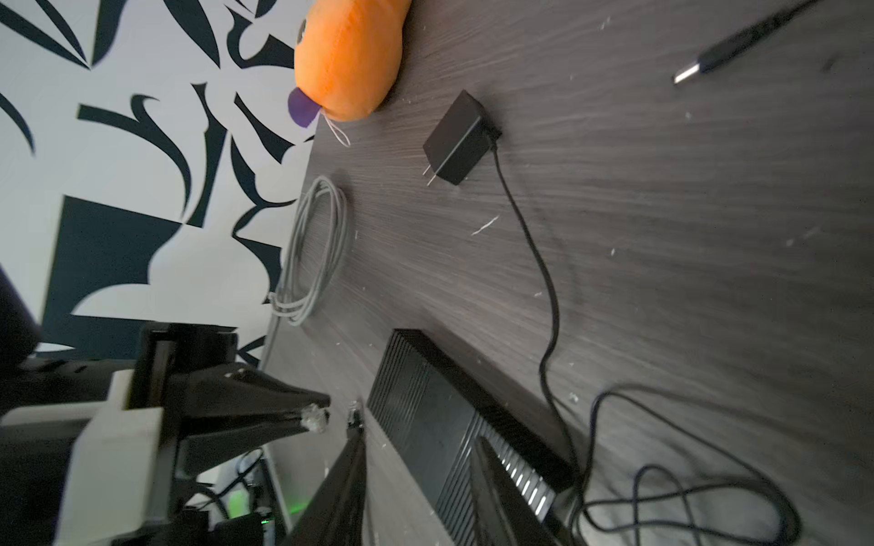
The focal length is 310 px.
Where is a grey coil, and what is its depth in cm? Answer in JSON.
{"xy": [314, 245], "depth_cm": 45.7}
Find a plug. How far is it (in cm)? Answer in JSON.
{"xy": [314, 419], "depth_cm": 19.3}
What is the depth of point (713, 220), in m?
0.126
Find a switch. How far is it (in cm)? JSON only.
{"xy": [426, 417], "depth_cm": 19.5}
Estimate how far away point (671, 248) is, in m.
0.135
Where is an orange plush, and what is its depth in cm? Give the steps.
Position in the image: (349, 57)
Endpoints: (294, 55), (399, 69)
Size in pixels = sqrt((399 - 294)^2 + (69 - 55)^2) = 106 px
True size ≈ 10.2 cm
Depth = focal length * true size / size in pixels = 310 * 10.2 / 106 = 29.8 cm
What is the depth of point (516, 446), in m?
0.150
